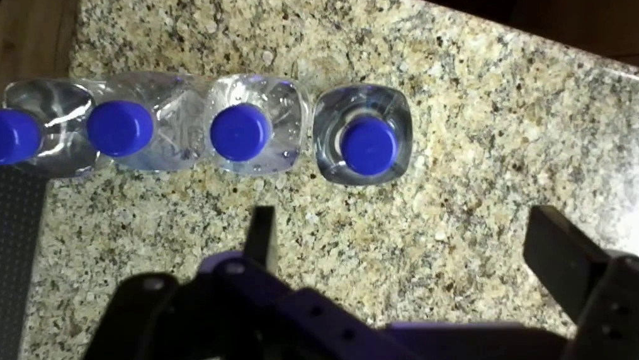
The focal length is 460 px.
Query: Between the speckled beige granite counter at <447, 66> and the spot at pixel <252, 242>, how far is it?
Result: approx. 12.9 in
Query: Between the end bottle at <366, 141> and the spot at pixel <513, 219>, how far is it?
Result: approx. 9.9 in
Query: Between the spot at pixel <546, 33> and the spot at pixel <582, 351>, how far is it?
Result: approx. 36.8 in
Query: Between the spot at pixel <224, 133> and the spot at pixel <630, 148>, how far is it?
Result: approx. 14.7 in
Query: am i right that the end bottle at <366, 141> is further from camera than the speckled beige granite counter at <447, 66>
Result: no
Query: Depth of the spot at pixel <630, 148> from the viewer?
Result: approx. 16.4 in
